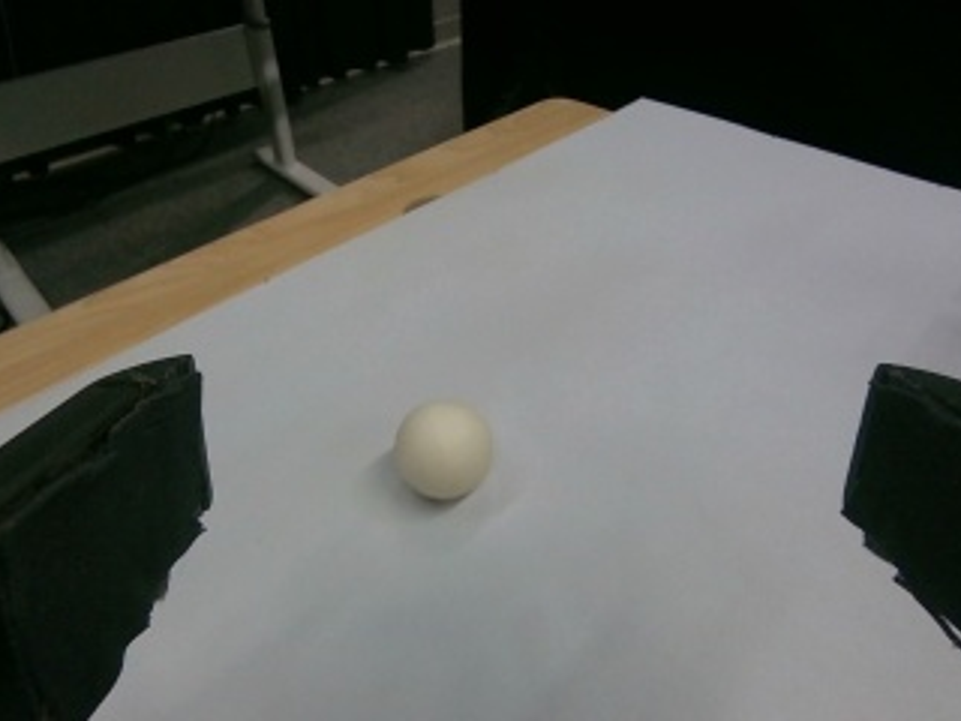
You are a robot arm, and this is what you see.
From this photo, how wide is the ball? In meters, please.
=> 0.041m
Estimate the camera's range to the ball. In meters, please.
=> 0.250m
